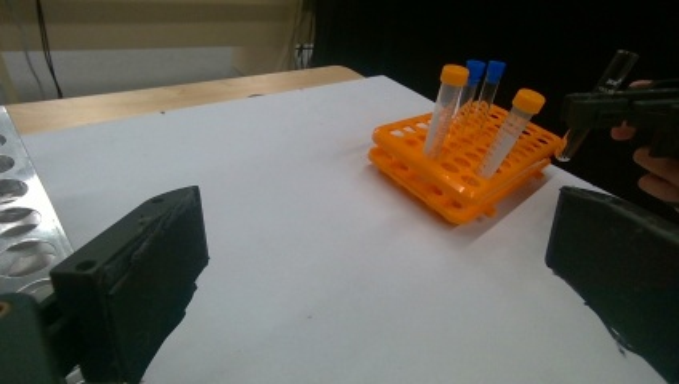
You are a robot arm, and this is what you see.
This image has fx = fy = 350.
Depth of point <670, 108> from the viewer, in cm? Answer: Depth: 26.7 cm.
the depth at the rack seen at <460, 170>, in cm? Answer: 31.8 cm.
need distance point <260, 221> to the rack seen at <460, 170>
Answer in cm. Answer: 18.4 cm or so.
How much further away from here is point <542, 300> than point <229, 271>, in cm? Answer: I'd say 4.2 cm.
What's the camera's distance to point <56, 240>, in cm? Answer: Around 14.6 cm.
